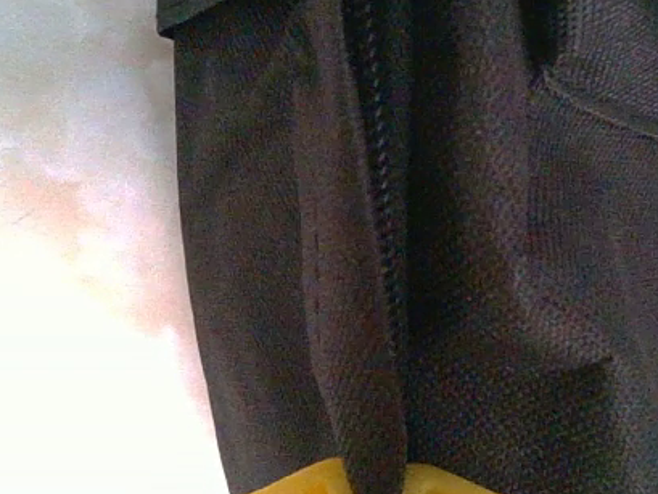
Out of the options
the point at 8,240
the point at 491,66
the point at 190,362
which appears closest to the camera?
the point at 491,66

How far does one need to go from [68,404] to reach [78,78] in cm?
9.3

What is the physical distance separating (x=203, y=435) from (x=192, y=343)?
0.103ft

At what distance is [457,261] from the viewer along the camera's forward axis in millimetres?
98

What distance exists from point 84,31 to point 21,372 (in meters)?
0.096

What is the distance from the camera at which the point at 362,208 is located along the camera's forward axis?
0.073 meters

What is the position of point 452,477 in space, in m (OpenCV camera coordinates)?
(0.016, 0.030, 0.082)

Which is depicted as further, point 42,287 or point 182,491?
point 182,491

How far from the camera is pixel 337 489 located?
0.080 m

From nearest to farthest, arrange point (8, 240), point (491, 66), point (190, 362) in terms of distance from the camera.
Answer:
point (491, 66) → point (8, 240) → point (190, 362)

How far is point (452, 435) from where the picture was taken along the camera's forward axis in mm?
104

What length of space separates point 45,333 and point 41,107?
0.205ft

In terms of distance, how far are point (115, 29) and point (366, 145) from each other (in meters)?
0.132

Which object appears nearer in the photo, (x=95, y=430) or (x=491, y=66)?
(x=491, y=66)

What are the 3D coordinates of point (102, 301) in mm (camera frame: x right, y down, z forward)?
(-65, 16, 187)

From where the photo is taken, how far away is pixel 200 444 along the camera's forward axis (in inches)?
8.17

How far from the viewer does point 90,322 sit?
0.187m

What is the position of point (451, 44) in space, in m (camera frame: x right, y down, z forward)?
(0.018, -0.030, 0.093)

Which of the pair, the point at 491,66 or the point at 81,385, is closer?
the point at 491,66

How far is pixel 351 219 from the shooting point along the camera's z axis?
0.242 feet

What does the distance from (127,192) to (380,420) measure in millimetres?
133

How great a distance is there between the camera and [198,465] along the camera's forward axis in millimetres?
208

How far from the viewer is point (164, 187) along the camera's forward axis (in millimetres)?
190
